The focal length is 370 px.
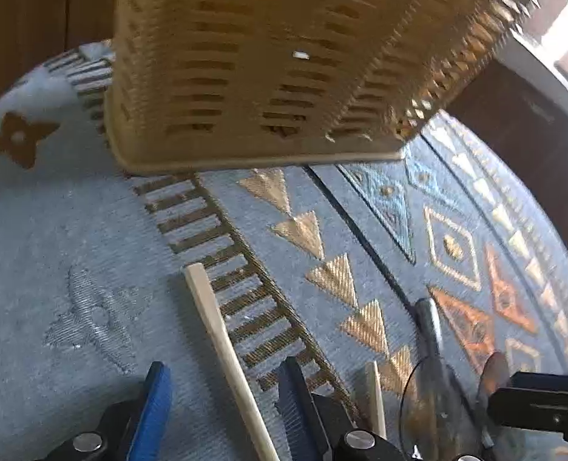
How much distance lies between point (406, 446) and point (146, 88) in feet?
0.600

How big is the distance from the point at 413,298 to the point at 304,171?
0.089 metres

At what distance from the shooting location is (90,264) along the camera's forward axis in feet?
0.423

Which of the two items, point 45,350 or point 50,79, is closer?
point 45,350

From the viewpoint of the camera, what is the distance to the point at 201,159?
0.170m

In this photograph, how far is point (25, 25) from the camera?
20.4cm

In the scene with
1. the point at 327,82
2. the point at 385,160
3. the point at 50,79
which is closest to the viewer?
the point at 327,82

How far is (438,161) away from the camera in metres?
0.272

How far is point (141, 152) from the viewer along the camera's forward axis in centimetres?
15.2

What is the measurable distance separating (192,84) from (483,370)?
0.208 metres

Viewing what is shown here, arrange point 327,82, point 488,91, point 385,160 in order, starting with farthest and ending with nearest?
point 488,91 → point 385,160 → point 327,82

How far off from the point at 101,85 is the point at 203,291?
0.439 ft

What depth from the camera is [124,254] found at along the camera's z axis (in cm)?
13.7

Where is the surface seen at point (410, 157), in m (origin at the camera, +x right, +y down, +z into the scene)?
(0.091, -0.054, 0.255)

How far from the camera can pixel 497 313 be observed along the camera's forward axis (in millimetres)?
215

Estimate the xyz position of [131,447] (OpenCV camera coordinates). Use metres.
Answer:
(-0.034, 0.049, 0.069)

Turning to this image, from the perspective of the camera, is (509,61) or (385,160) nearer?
(385,160)

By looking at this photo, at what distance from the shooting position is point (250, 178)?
0.183 metres

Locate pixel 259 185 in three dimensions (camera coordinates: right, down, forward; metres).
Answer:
(-0.012, -0.022, 0.183)

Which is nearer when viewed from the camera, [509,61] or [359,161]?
[359,161]

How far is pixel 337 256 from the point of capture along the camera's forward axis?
17.9cm

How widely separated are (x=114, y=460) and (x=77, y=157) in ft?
0.445

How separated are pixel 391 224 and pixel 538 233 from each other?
21.4 centimetres
